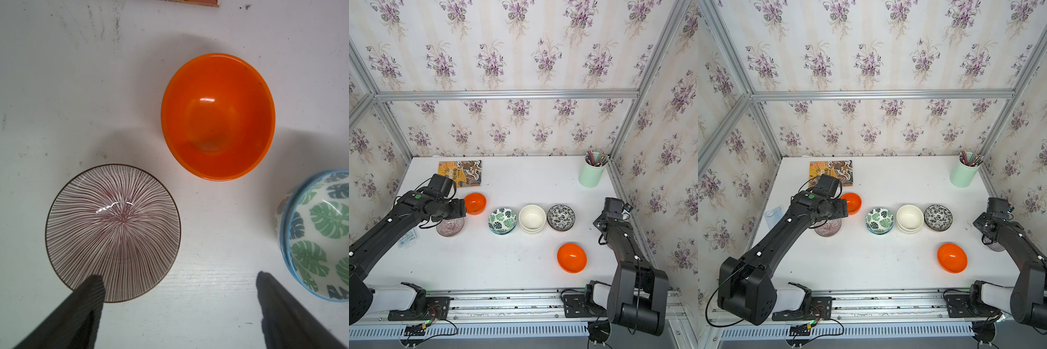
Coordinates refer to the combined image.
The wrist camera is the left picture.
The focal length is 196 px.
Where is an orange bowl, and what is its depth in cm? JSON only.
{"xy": [218, 116], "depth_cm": 23.0}
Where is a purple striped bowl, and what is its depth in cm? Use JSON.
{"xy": [114, 232], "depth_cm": 21.4}
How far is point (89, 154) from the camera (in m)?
0.222
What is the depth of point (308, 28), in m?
0.257
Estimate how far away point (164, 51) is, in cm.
23.1
